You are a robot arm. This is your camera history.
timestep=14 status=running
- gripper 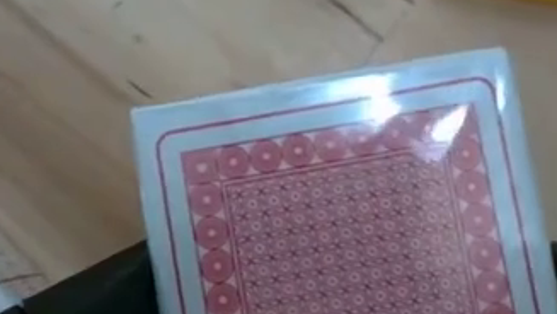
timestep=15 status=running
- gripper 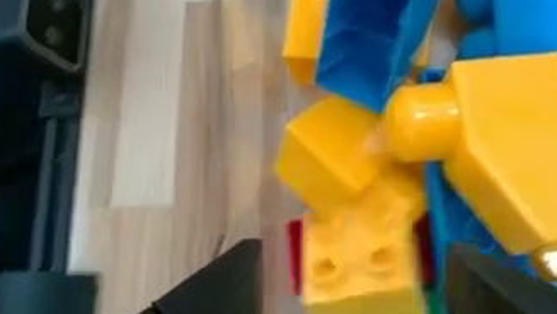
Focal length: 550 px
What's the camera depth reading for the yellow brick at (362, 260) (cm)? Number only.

20.2

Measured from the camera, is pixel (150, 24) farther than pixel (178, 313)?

yes

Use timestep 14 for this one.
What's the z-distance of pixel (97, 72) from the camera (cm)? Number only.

10.0

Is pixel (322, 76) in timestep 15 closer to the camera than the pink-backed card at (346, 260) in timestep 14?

no

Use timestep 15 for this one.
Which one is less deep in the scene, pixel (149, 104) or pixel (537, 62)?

pixel (537, 62)

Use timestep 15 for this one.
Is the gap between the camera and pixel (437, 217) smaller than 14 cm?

no

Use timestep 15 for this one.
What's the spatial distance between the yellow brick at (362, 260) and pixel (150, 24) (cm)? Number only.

18.4

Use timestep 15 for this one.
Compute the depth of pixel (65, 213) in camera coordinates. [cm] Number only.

29.1

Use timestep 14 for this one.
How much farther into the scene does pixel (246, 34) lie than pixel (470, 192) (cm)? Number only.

2.2

